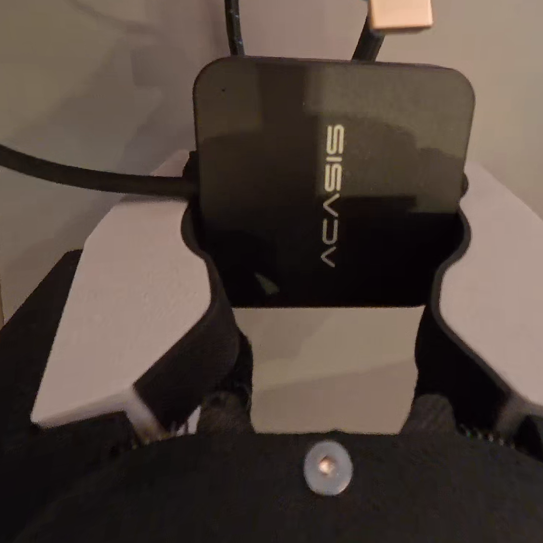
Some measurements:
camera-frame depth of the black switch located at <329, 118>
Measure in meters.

0.082 meters

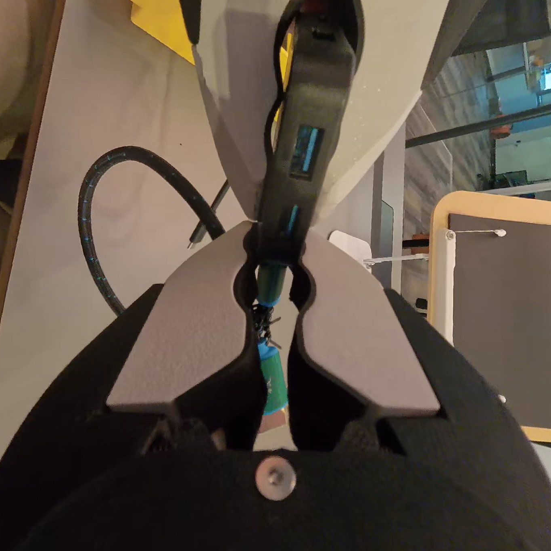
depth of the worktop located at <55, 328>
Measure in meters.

0.247 meters

